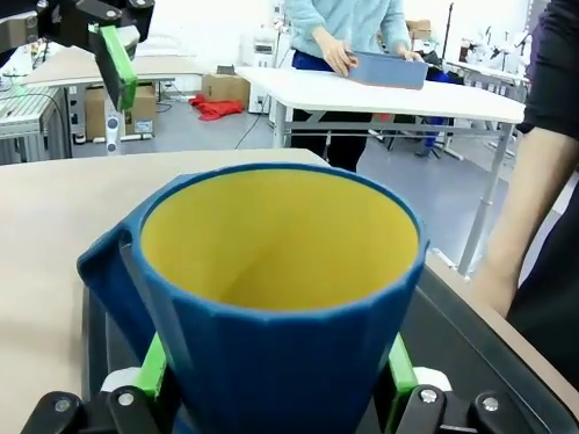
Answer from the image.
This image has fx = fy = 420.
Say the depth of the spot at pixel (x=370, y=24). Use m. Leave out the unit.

1.387

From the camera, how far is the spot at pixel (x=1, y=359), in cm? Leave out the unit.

21.2

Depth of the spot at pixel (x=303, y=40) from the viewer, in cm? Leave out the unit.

135.3

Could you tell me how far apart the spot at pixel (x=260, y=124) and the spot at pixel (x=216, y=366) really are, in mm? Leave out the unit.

3933

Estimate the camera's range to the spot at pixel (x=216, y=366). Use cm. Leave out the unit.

8.2

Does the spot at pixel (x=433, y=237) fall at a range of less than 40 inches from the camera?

No

